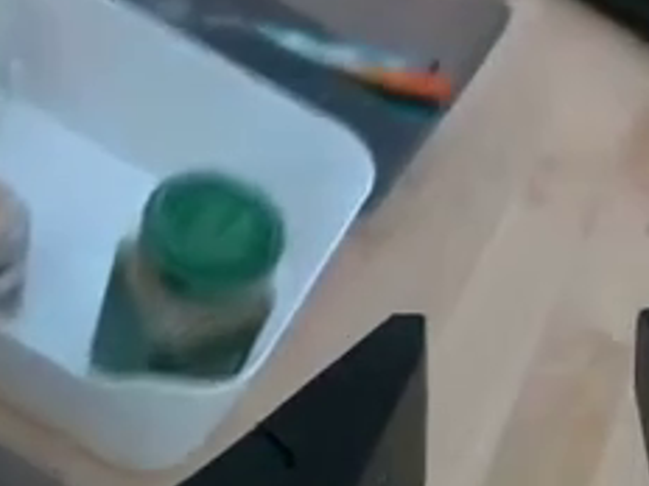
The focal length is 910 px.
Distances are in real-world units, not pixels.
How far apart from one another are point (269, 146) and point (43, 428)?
13.9 centimetres

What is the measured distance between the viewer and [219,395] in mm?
293

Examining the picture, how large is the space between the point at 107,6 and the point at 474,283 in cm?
21.6

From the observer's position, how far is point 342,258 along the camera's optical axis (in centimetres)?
44.1

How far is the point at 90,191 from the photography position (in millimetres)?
417

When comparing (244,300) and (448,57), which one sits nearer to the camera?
(244,300)

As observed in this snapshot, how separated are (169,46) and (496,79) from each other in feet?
0.84

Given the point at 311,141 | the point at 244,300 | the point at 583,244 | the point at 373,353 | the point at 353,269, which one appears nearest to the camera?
the point at 373,353

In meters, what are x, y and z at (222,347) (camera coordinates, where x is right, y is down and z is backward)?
(-0.031, 0.033, -0.300)

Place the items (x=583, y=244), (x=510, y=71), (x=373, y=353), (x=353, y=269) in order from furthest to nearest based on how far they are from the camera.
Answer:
(x=510, y=71) → (x=583, y=244) → (x=353, y=269) → (x=373, y=353)

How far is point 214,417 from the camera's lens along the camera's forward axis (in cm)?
32.4

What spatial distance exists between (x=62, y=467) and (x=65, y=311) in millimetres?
64

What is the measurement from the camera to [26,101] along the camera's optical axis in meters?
0.43

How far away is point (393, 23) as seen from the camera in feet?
1.69

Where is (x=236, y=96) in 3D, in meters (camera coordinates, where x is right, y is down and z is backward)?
(-0.035, -0.061, -0.380)

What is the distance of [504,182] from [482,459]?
17.4cm

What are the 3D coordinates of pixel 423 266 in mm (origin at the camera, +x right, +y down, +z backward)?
(51, 11, -453)

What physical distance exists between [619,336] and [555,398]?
0.202ft

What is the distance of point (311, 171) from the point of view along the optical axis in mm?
386

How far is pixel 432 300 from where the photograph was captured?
1.446 ft

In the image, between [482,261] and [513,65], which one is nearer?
[482,261]

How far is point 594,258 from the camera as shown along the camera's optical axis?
49.2cm

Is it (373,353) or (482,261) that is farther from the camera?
(482,261)
